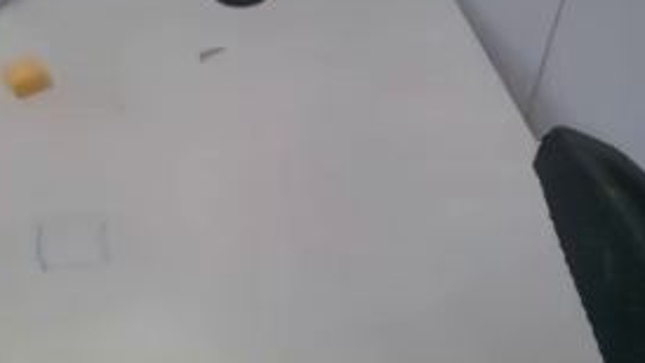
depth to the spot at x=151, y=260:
20.6 inches.
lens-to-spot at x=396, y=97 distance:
25.9 inches.
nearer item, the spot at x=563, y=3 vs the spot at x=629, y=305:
The spot at x=629, y=305.
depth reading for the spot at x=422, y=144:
24.5 inches.
